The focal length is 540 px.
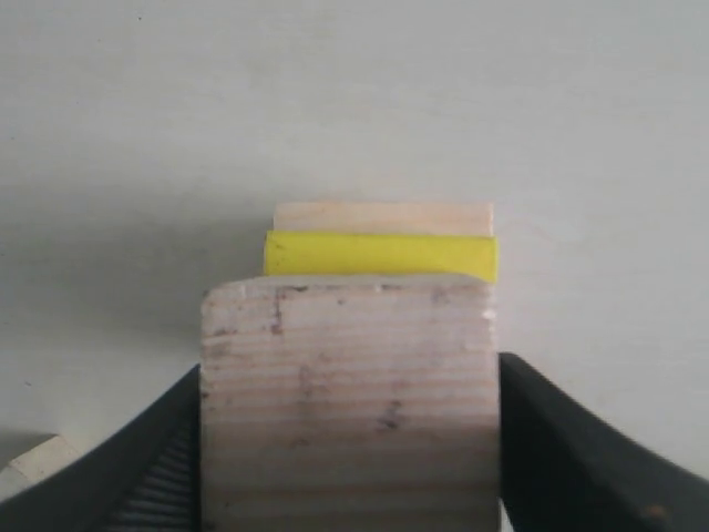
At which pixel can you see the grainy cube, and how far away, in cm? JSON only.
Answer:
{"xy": [349, 400], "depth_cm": 9.3}

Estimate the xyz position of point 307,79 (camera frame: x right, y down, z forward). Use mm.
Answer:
(-23, -86, 286)

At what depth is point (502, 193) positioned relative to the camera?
0.277 meters

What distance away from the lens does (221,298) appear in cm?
9.3

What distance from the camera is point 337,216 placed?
20.4 cm

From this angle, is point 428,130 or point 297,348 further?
point 428,130

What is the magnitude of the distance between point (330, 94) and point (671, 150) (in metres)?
0.171

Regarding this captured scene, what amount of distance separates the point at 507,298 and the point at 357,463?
19.9cm

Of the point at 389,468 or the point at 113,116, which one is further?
the point at 113,116

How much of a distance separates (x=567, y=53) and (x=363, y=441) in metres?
0.245

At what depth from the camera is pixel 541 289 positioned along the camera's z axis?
275mm

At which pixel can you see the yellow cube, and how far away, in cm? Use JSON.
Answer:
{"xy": [379, 253], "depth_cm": 14.3}

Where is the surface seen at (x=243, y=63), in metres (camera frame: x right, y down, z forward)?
(-0.058, -0.095, 0.290)

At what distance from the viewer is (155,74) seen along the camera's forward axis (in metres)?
0.294

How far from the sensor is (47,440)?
0.301 m

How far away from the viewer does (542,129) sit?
275 mm

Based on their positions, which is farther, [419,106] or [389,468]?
[419,106]

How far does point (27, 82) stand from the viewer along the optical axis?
302 mm

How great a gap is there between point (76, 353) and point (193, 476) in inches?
9.64
